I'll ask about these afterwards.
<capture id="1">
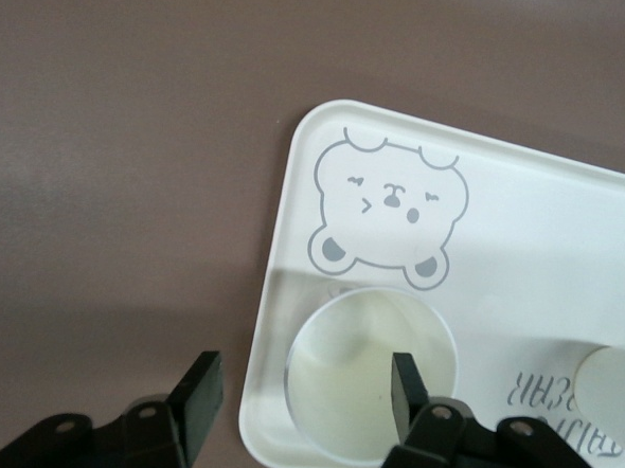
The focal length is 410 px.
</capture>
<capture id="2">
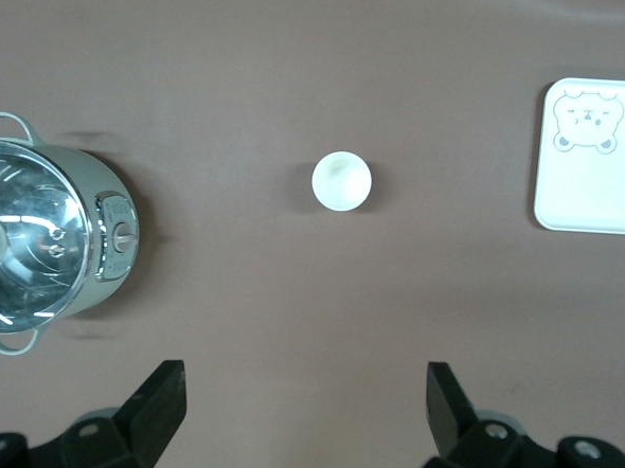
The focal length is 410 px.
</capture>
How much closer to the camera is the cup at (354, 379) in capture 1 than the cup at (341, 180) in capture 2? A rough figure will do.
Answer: 32cm
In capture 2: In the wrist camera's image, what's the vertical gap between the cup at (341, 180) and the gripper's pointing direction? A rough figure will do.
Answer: Up: 9cm
